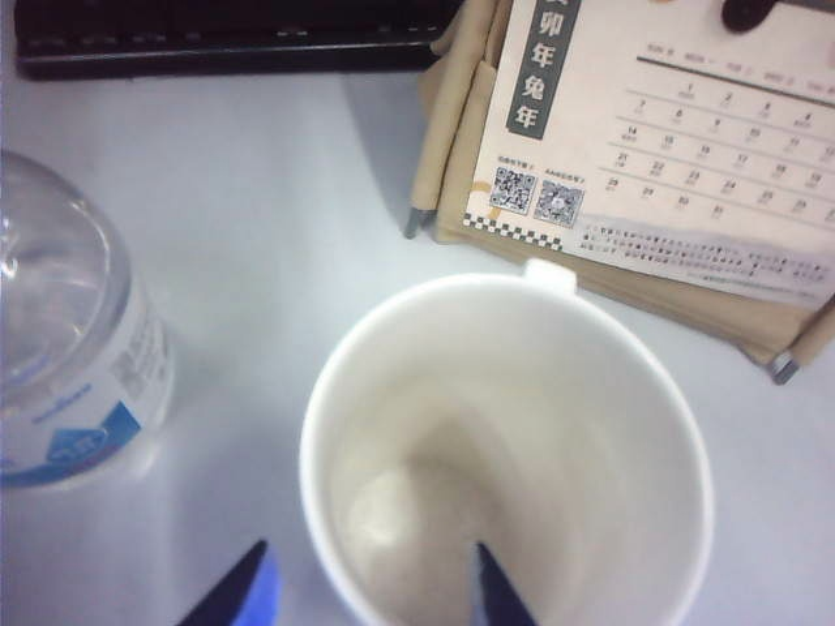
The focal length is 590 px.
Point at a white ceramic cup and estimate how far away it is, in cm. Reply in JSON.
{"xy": [523, 431], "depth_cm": 18.3}
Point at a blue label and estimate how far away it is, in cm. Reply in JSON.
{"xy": [78, 445], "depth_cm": 19.2}
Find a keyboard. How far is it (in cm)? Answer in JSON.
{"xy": [222, 39], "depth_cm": 31.5}
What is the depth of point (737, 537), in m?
0.24
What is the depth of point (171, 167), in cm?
29.0
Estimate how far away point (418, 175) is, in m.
0.27
